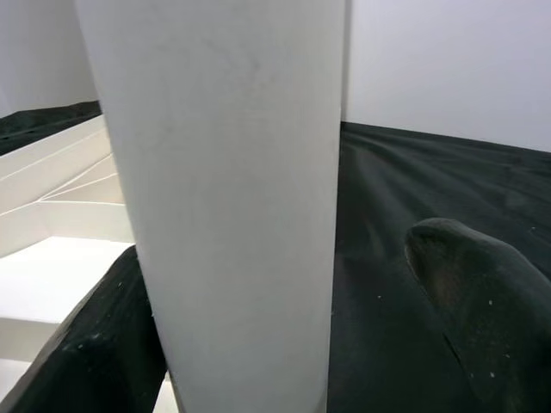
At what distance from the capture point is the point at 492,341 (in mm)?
65

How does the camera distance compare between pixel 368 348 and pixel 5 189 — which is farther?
pixel 5 189

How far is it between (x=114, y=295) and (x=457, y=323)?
0.071m

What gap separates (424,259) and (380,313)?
0.184 meters

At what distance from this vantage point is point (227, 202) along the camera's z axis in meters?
0.055

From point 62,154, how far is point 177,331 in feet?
1.597

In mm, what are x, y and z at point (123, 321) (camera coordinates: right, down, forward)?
(-26, 21, 60)

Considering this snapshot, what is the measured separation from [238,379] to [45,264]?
29.4cm

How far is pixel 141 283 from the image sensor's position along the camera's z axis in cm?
6.5

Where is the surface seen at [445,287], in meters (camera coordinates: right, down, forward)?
(0.040, 0.020, 0.081)

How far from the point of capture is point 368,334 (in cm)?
24.0

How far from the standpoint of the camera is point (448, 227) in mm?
87

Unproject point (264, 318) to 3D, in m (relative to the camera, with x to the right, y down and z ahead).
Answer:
(-0.002, 0.020, 0.061)

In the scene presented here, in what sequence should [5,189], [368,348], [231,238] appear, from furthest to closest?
[5,189]
[368,348]
[231,238]

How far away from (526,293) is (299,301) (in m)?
0.040

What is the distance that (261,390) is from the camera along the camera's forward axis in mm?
68

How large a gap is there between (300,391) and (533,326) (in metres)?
0.045

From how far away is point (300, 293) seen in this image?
0.063 m

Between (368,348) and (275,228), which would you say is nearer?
(275,228)

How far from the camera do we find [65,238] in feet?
1.062

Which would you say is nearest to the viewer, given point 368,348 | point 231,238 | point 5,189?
point 231,238

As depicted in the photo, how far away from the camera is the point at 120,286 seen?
0.065 metres
